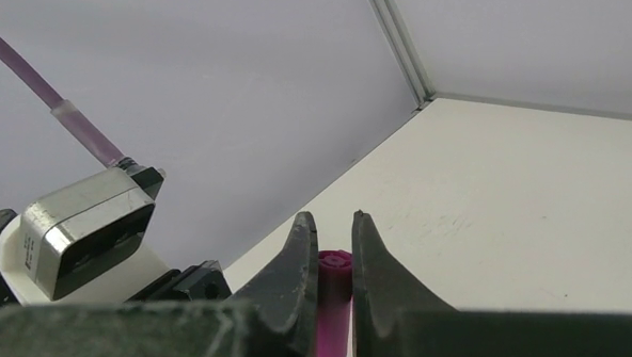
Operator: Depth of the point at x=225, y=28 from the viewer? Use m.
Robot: 0.709 m
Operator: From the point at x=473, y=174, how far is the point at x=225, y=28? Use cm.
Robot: 42.7 cm
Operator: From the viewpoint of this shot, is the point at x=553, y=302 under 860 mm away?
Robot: Yep
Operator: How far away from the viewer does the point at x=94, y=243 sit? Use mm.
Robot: 173 mm
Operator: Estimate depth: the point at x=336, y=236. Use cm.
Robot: 12.1 cm
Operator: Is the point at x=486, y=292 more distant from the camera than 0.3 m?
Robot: Yep
